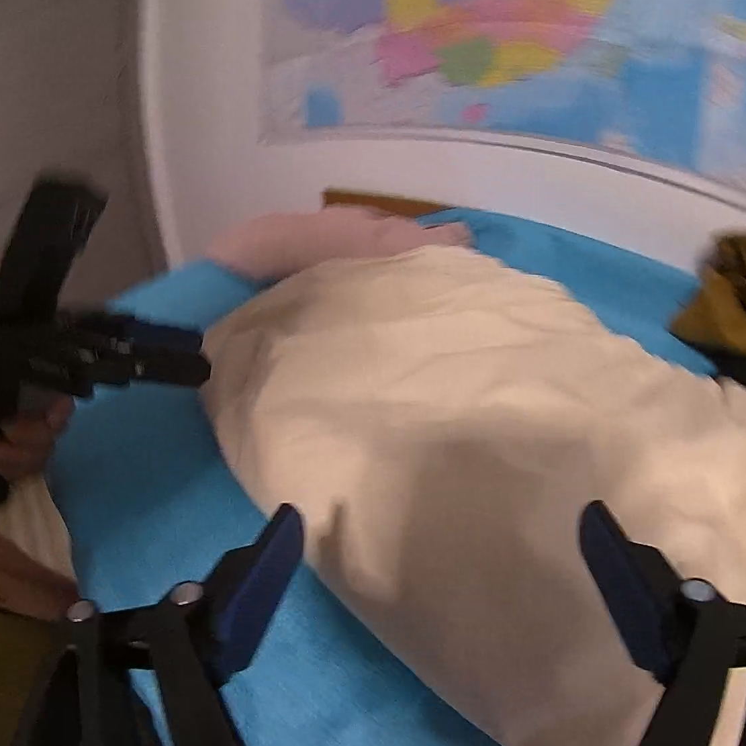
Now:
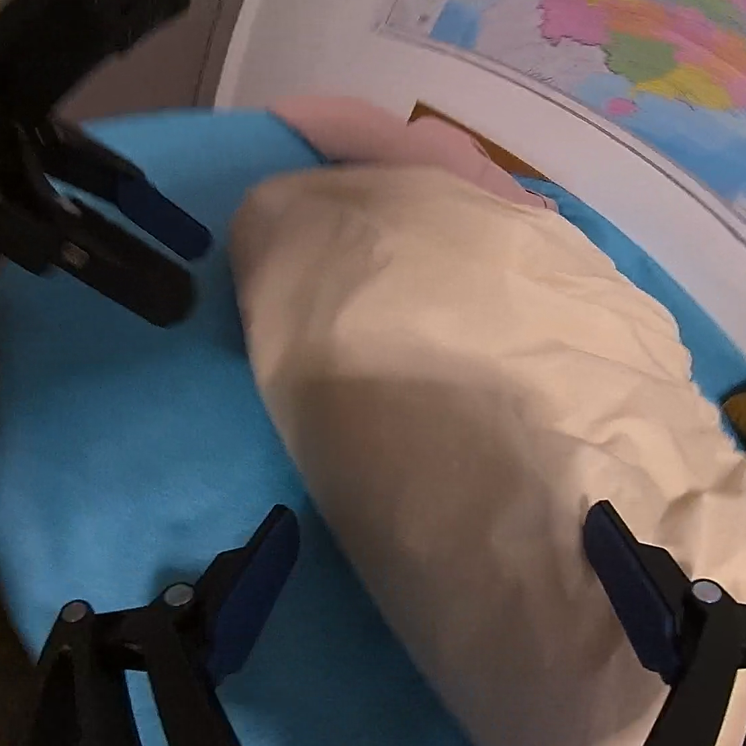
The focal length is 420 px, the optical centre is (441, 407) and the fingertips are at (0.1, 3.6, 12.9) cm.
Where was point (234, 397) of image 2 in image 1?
[233, 498]
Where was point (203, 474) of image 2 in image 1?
[219, 540]
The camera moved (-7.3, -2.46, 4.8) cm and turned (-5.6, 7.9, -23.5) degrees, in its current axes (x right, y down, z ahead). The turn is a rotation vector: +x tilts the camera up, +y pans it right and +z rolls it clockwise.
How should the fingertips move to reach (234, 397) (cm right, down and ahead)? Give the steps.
Match in image 1: (233, 498)
Lens distortion: too large to triangulate
Estimated depth ~ 15.1 cm
Right of the camera ~ -8.1 cm
Down from the camera ~ -0.4 cm
From the fingertips = (right, down, depth) - fingertips = (-8.1, -0.4, 15.1) - (0.1, 3.6, 12.9) = (-8.2, -4.0, 2.2) cm
Would the fingertips close on that exact spot? no
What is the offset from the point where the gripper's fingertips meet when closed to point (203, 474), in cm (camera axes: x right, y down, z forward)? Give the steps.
Match in image 1: (219, 540)
Lens distortion: too large to triangulate
Estimated depth ~ 12.7 cm
Right of the camera ~ -8.2 cm
Down from the camera ~ 2.3 cm
From the fingertips = (right, down, depth) - fingertips = (-8.2, 2.3, 12.7) - (0.1, 3.6, 12.9) = (-8.3, -1.3, -0.2) cm
Would the fingertips close on that exact spot? no
